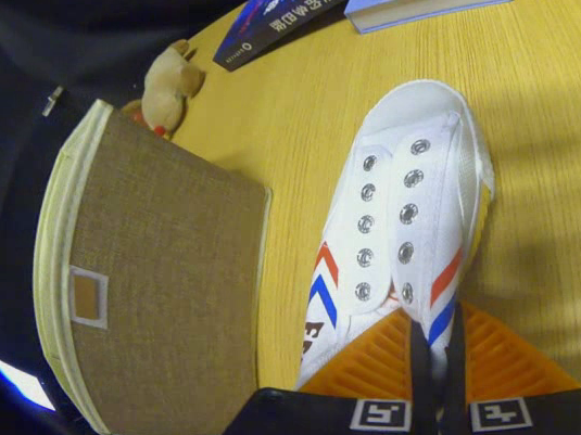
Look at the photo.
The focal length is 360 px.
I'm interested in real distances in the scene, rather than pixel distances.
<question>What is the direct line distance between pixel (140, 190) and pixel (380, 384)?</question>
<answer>19.2 centimetres</answer>
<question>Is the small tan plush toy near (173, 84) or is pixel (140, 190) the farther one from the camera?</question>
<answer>The small tan plush toy near (173, 84)</answer>
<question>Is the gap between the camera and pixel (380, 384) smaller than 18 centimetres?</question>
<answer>Yep</answer>
